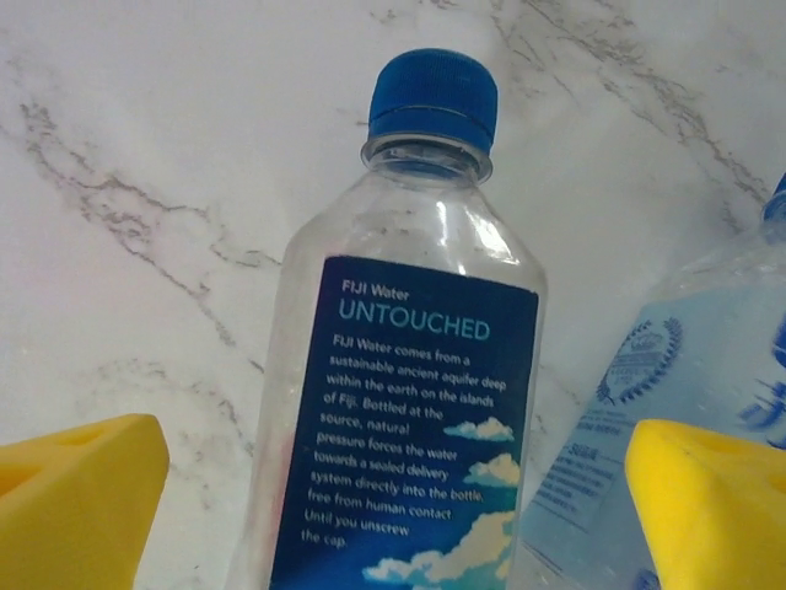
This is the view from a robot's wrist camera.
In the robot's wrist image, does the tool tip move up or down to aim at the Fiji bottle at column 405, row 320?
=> up
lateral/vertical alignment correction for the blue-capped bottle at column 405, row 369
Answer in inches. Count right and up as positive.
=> (0.1, 0.8)
